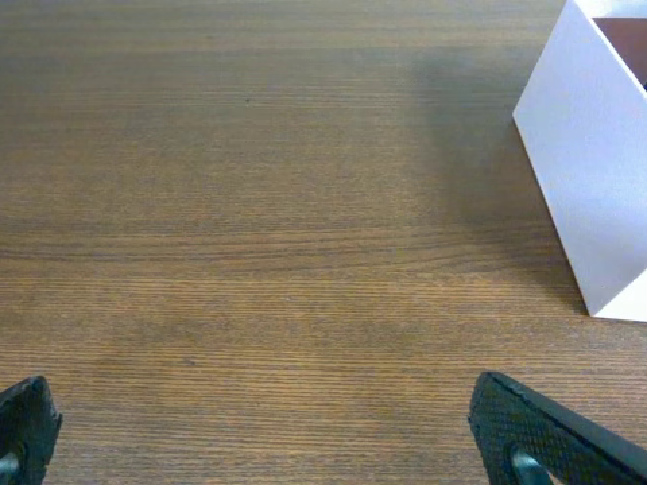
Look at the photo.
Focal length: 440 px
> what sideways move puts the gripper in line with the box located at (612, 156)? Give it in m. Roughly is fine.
0.18 metres right
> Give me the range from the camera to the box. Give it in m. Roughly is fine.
about 0.23 metres
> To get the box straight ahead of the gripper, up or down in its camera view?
up
